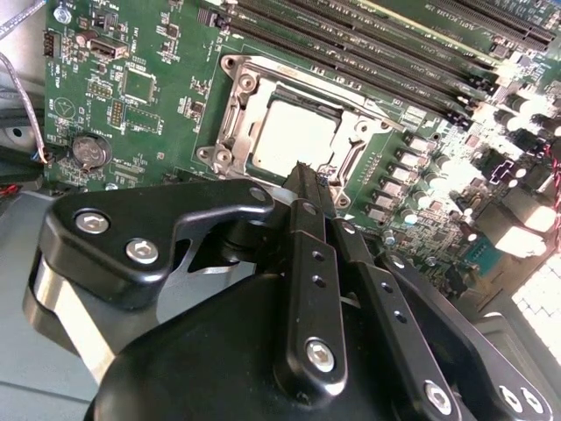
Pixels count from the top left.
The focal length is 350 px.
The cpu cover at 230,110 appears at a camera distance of 19.4 centimeters.
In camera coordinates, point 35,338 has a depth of 15.5 centimeters.
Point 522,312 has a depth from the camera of 20.9 centimeters.
